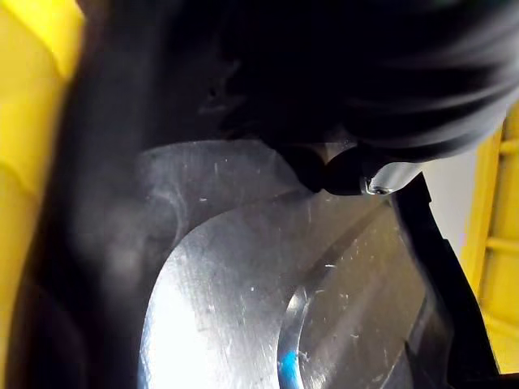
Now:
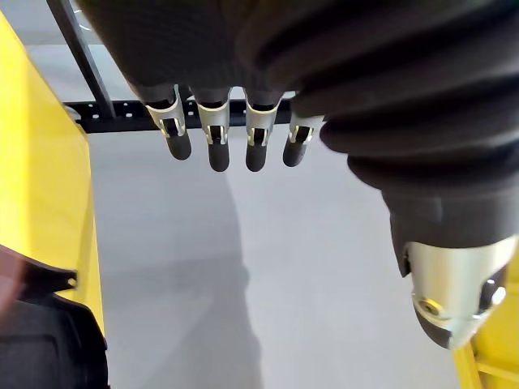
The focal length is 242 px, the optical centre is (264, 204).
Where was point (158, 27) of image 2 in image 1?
on the gripper
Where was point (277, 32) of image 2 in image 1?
on the gripper
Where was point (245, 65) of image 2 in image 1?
on the gripper
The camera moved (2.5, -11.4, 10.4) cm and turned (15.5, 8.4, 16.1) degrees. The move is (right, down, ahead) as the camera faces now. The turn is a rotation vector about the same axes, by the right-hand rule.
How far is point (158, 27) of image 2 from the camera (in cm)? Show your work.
In image 1: it moves with the camera, so can't triangulate
Estimated depth ≈ 6.5 cm
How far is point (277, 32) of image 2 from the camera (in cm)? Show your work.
In image 1: it moves with the camera, so can't triangulate
Estimated depth ≈ 6.2 cm
